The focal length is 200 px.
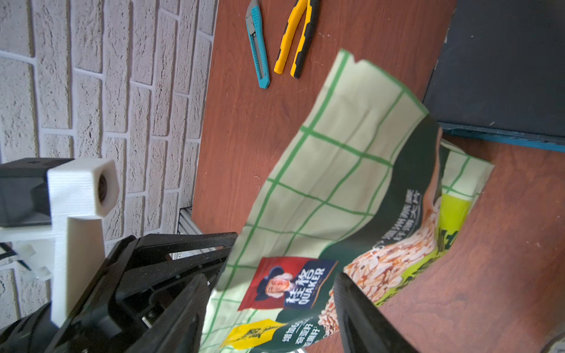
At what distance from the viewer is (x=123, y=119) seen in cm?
45.7

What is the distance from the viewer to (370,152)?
0.077 m

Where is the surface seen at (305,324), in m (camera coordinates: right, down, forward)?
(0.026, 0.110, 0.155)

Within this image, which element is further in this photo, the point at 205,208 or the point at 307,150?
the point at 205,208

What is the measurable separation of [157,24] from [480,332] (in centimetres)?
69.9

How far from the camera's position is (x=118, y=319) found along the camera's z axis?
0.112 meters

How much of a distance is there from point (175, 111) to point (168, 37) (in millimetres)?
159

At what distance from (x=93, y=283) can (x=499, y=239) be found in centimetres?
31.9

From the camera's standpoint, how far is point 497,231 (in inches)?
6.94

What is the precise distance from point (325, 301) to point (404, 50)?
252 millimetres

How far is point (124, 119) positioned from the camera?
45.9 centimetres

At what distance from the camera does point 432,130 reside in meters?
0.087

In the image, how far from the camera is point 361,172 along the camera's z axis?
0.081 m

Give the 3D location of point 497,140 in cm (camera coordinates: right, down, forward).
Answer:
(19.7, -2.7, 17.3)

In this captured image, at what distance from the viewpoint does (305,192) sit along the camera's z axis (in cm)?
8.0

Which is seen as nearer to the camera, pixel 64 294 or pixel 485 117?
pixel 64 294

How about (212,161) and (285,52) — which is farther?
(212,161)

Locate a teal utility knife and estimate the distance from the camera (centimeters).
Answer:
[258, 52], 37.2 centimeters

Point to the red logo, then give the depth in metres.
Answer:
[290, 285], 0.110 metres
